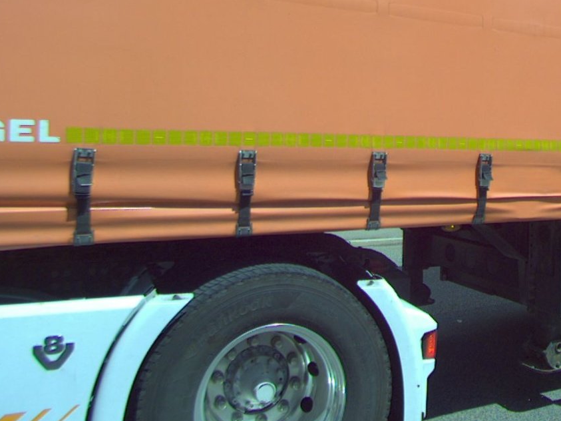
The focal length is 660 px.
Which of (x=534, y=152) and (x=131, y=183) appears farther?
(x=534, y=152)

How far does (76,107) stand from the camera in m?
2.28

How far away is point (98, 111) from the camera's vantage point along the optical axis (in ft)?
7.52

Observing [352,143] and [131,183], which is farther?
[352,143]

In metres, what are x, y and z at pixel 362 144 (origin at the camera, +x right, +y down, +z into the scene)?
(0.32, -0.25, 2.56)

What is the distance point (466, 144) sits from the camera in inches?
110

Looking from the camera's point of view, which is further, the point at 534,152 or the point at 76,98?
the point at 534,152

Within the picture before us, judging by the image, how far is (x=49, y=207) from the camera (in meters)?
2.31

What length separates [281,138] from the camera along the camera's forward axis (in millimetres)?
2430

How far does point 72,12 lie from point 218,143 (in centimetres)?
61

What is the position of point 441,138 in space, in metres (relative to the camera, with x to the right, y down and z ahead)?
(0.70, -0.30, 2.79)

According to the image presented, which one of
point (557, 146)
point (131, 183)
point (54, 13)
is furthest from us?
point (557, 146)

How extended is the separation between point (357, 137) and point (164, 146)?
2.39ft

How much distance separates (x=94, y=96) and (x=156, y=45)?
258 millimetres

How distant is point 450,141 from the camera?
276 cm

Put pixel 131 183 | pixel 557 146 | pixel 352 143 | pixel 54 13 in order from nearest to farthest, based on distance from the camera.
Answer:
pixel 54 13 < pixel 131 183 < pixel 352 143 < pixel 557 146

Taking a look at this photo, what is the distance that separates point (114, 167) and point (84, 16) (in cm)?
48

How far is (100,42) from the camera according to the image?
2267 mm

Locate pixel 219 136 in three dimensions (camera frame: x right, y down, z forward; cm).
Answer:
(-22, -27, 254)

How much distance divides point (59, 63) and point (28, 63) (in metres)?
0.09

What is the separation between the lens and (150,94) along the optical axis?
2.34 metres

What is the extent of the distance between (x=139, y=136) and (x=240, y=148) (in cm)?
35

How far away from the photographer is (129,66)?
2.32 meters
